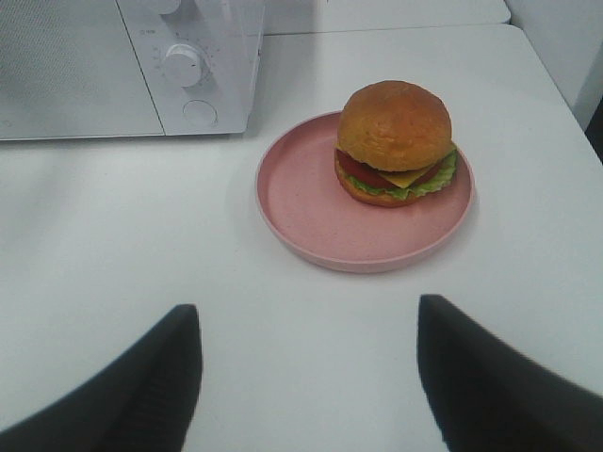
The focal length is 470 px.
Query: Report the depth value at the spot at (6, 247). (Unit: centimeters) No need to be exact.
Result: Around 46 cm.
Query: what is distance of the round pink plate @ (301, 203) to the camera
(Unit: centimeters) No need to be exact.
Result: Approximately 47 cm.
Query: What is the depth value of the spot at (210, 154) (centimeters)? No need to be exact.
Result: It's roughly 53 cm from the lens.
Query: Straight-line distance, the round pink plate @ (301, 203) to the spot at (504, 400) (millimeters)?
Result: ~399 mm
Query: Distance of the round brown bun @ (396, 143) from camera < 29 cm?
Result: No
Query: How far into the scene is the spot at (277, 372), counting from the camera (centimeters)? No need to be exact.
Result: 37 cm from the camera.
